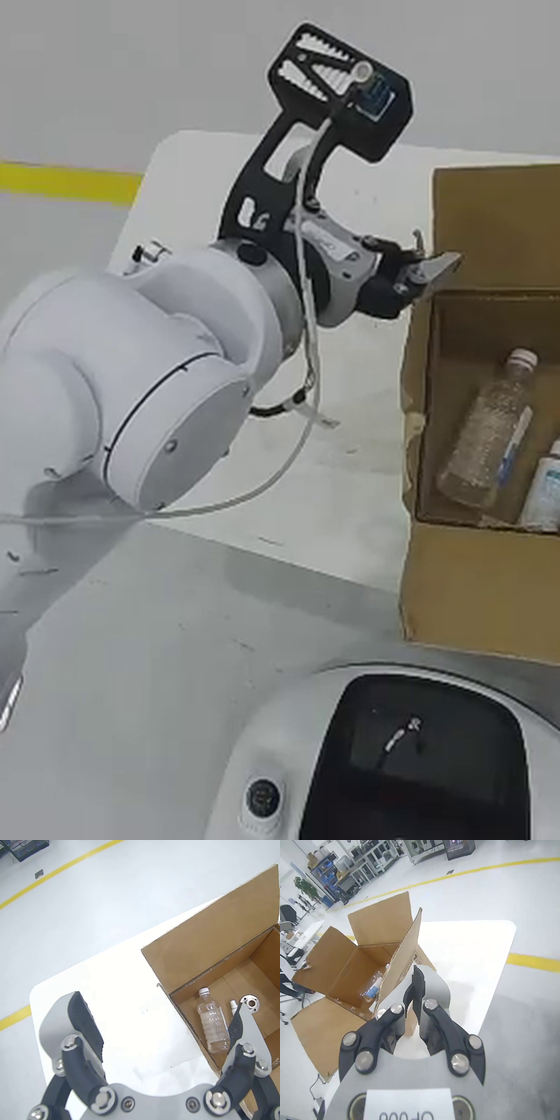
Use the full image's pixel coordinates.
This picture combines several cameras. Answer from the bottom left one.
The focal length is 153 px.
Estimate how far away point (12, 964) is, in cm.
139.6
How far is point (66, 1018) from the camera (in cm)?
8.7
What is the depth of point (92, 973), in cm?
55.5
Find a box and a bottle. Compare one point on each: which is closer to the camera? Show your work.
Box: at (205, 954), depth ≈ 31.0 cm
Bottle: at (213, 1025), depth ≈ 41.2 cm
Comparison: 31.0 < 41.2
Closer: box
